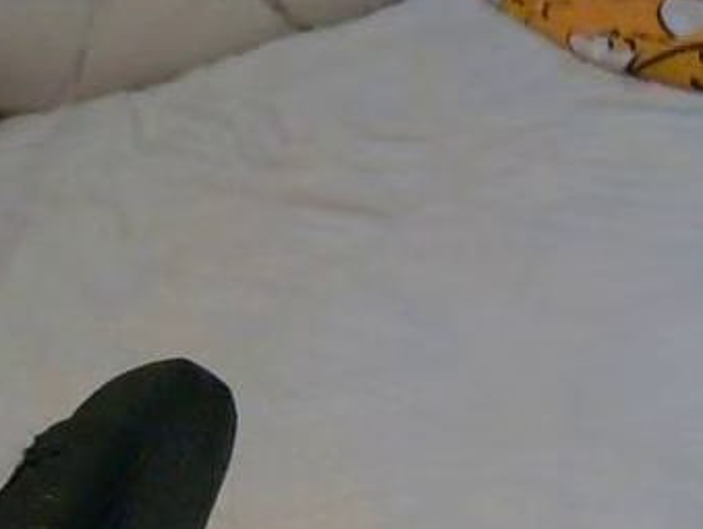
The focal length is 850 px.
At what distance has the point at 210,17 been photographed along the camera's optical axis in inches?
43.08

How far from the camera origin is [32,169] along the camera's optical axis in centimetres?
93.2

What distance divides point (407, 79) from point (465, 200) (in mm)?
281

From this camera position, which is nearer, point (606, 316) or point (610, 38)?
point (606, 316)

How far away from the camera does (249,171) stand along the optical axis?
2.545ft

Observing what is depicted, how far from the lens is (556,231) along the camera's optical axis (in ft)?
1.797

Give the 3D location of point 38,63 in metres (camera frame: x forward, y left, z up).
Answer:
(1.075, 0.373, 0.237)

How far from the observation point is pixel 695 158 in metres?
0.580

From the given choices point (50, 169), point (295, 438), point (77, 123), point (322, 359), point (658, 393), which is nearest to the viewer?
point (658, 393)

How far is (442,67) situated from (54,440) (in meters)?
0.820

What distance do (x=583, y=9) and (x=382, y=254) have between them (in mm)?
447

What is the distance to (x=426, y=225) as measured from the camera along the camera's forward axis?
60.4 cm

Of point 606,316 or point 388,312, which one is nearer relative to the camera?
point 606,316

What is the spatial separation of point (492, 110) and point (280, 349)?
0.335 m

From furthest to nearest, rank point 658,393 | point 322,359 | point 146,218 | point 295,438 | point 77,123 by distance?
point 77,123
point 146,218
point 322,359
point 295,438
point 658,393

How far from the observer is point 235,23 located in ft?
3.590

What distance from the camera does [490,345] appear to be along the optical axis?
46.6 cm

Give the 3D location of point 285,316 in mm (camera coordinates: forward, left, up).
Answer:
(553, 43, -35)

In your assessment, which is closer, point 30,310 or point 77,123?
point 30,310

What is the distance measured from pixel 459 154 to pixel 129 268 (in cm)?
27.5

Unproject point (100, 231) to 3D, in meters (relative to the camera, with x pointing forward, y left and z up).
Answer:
(0.755, 0.215, 0.026)

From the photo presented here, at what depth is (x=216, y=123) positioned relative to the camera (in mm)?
900

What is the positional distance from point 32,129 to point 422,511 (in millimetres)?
818
